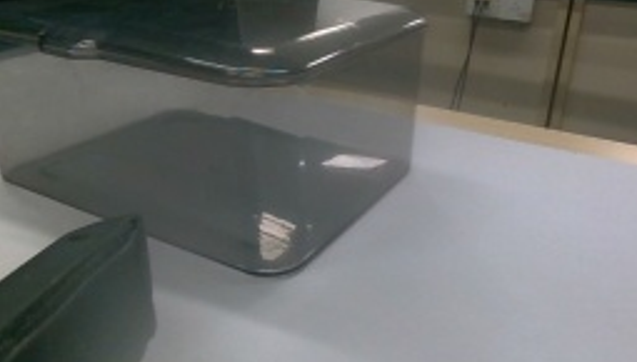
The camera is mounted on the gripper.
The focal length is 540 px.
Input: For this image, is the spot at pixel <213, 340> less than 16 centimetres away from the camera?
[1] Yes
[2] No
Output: [2] No
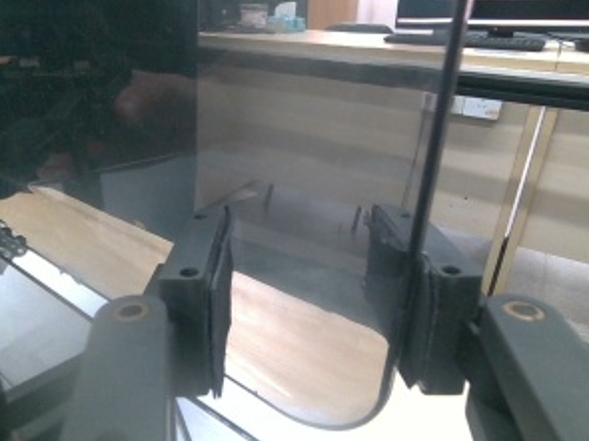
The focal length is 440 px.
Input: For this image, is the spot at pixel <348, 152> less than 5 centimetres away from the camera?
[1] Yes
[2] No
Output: [2] No
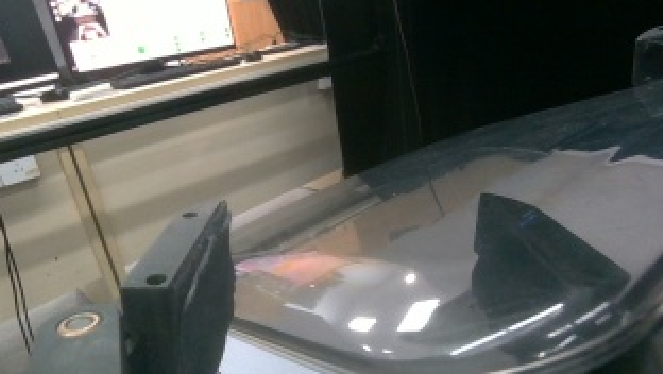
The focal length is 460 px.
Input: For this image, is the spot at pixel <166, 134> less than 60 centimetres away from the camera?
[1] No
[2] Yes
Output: [1] No
